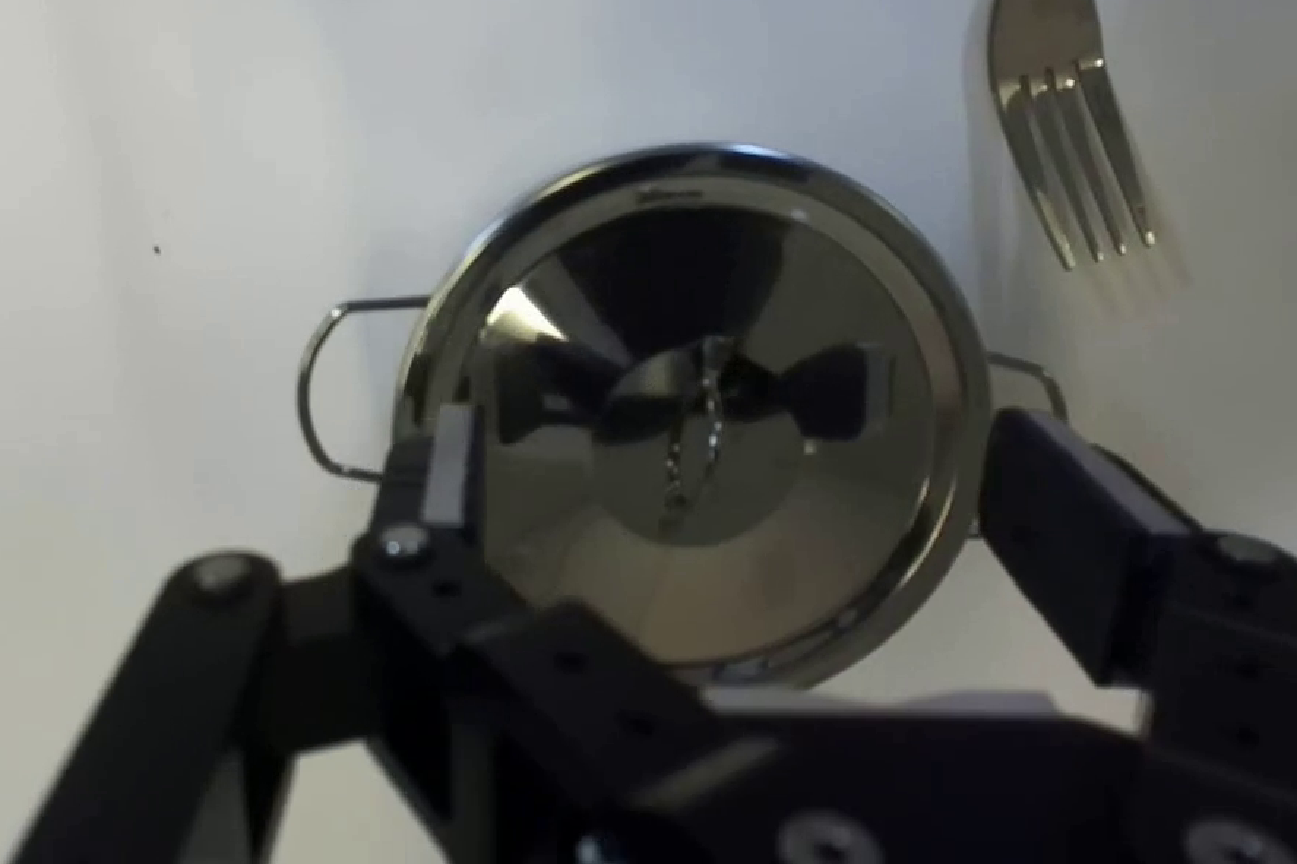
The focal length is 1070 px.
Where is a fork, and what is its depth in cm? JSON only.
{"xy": [1050, 84], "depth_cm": 22.7}
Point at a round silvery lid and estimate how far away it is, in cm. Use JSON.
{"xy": [699, 328], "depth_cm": 19.4}
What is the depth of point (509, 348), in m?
0.19
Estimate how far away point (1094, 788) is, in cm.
8.8
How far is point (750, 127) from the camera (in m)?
0.23
